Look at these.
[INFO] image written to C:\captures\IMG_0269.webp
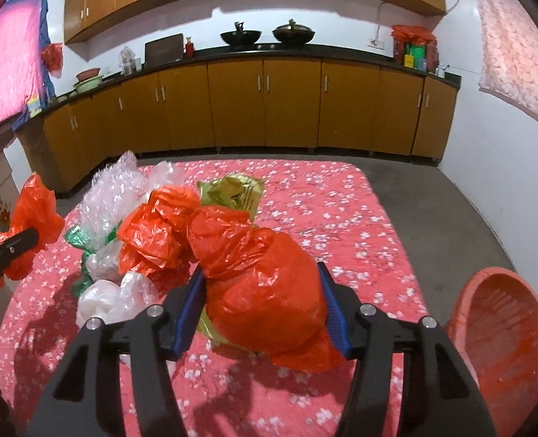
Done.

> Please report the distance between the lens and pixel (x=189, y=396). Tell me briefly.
About 11.8cm from the camera.
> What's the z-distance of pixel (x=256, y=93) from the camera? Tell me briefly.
Roughly 129.4cm from the viewpoint.
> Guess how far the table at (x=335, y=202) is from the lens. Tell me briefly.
It's about 30.1cm away.
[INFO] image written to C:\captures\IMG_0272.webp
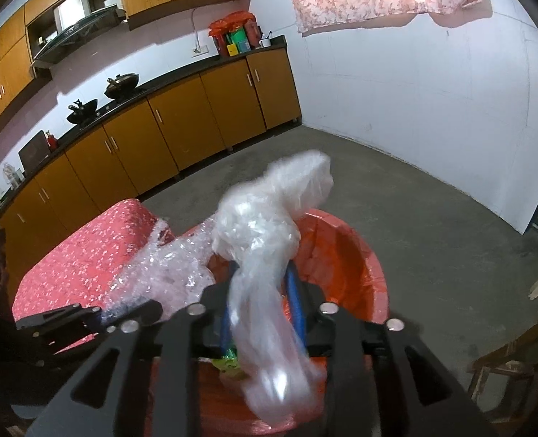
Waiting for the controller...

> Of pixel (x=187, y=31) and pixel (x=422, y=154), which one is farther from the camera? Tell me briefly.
Pixel (x=187, y=31) is farther.
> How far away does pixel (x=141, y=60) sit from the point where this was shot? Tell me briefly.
Roughly 135.7cm.
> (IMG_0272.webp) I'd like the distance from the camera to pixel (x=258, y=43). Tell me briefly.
It's about 148.6cm away.
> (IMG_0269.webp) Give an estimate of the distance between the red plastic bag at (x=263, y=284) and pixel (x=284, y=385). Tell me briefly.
It comes to 10.6cm.
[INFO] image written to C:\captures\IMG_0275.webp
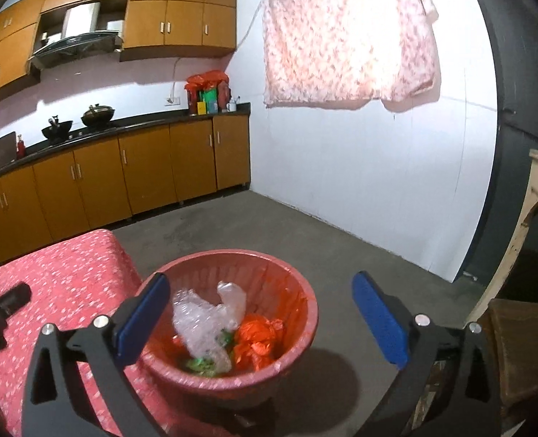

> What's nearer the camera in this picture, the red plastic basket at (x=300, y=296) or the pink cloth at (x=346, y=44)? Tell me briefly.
The red plastic basket, I think.
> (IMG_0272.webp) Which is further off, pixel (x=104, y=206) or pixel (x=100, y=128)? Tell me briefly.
Pixel (x=104, y=206) is more distant.
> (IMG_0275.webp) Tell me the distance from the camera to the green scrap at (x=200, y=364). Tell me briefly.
28.8cm, roughly.
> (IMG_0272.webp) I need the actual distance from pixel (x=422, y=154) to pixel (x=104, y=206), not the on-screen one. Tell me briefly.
About 218.7cm apart.
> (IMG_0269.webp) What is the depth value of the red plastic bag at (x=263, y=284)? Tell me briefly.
Estimated at 8.9cm.
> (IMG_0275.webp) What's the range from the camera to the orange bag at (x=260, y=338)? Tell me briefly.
I'd say 31.5cm.
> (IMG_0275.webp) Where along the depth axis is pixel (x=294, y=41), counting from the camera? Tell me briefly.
116.9cm or so.
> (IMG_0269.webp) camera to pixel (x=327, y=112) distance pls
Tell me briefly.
Estimated at 134.6cm.
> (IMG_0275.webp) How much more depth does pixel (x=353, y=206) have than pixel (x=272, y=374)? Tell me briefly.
Something like 113.2cm.
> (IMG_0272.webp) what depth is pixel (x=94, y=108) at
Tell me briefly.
117.8cm, roughly.
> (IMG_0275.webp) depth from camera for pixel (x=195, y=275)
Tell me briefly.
Close to 39.9cm.
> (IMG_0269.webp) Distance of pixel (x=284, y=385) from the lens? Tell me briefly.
Roughly 13.0cm.
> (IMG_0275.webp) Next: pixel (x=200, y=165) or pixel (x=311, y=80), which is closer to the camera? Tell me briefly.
Closer: pixel (x=311, y=80)
